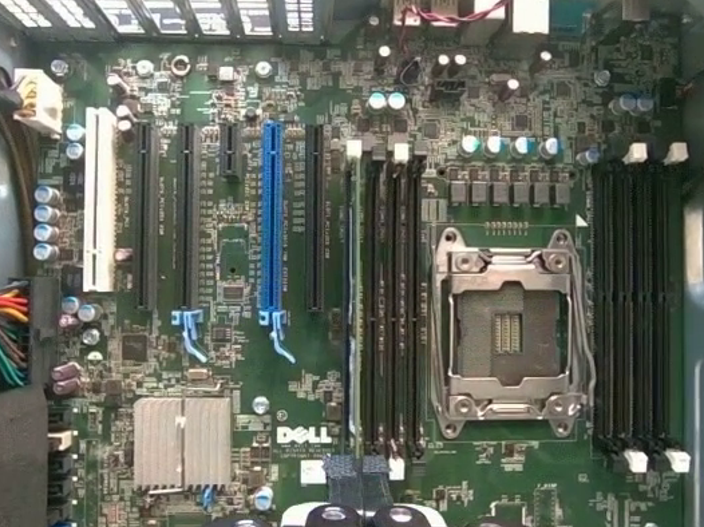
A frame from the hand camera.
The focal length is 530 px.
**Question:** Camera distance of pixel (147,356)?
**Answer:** 25.4 centimeters.

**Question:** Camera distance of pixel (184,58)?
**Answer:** 26.1 centimeters.

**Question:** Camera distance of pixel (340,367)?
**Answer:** 26.1 centimeters.

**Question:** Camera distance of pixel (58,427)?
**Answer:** 24.4 centimeters.

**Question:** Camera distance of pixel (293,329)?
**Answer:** 26.0 centimeters.

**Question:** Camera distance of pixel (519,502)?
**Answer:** 26.4 centimeters.

